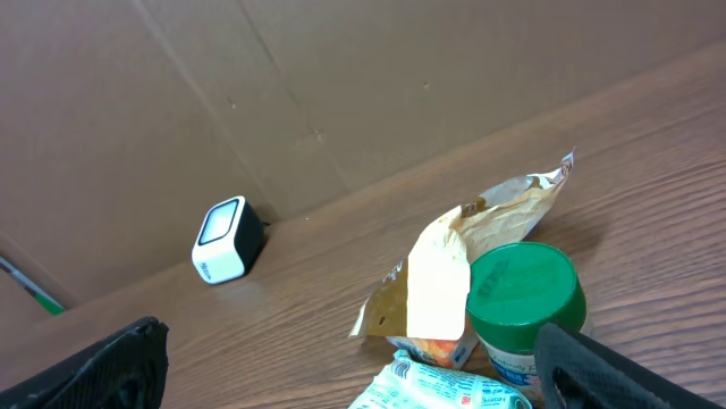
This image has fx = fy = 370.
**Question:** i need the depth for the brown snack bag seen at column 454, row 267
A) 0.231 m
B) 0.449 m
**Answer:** A

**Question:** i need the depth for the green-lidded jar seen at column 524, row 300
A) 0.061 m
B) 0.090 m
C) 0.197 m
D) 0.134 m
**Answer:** C

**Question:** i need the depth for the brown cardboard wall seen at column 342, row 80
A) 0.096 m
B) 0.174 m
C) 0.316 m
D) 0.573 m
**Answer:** D

